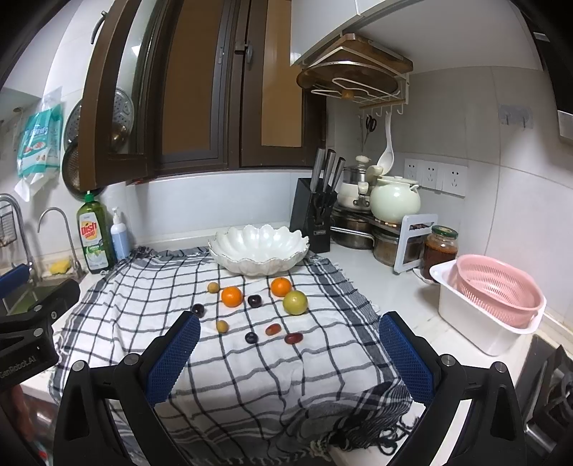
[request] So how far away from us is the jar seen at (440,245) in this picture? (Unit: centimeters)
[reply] 49.2
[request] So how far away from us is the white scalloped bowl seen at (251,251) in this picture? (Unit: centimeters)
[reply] 69.7
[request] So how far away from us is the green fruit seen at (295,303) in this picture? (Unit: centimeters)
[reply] 40.4
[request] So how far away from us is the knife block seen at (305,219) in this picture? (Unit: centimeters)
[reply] 67.0
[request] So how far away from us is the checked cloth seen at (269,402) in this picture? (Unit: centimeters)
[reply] 25.3
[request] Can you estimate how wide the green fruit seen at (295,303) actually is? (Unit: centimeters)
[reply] 4.8
